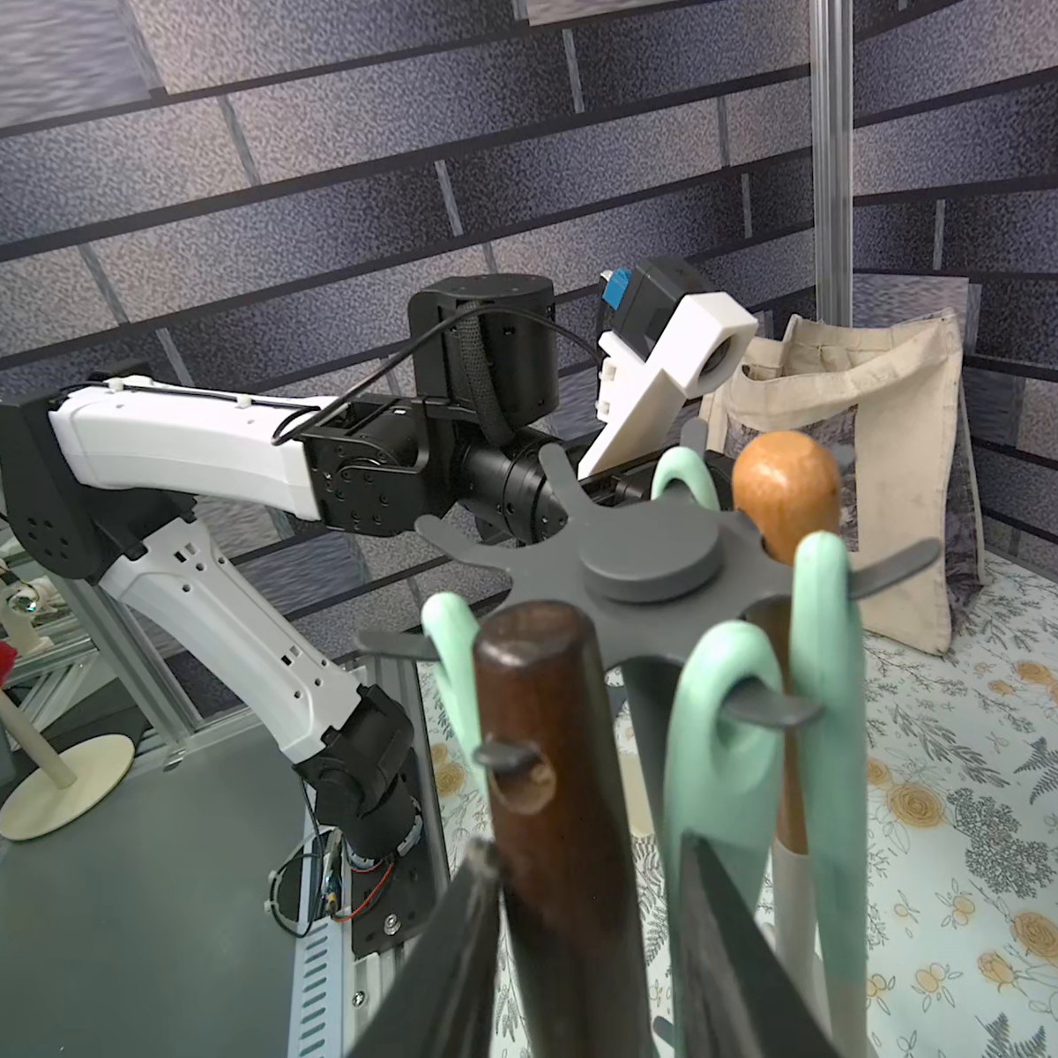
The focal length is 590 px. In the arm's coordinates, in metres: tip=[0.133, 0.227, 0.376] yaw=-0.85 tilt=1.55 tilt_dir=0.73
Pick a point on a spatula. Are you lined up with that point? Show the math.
Spatula: pixel (542, 733)
Where the gripper would land if lowered vertically: (584, 871)
Error right in the image ≈ 0.001 m
Error up in the image ≈ -0.002 m
Image right, in the arm's axes = (cos(yaw), sin(yaw)) = (cos(-0.85), sin(-0.85)) = (0.660, -0.751)
Image up, in the arm's axes = (-sin(yaw), cos(yaw)) = (0.751, 0.660)
Move = error right * image right + error up * image up = 0.001 * (0.660, -0.751) + (-0.002) * (0.751, 0.660) = (-0.001, -0.002) m
Goal = tip + move = (0.133, 0.227) + (-0.001, -0.002) = (0.132, 0.225) m
Distance to move = sqrt((-0.001)^2 + (-0.002)^2) = 0.002 m
Lined up (within 0.02 m)? 0.002 < 0.02, so yes
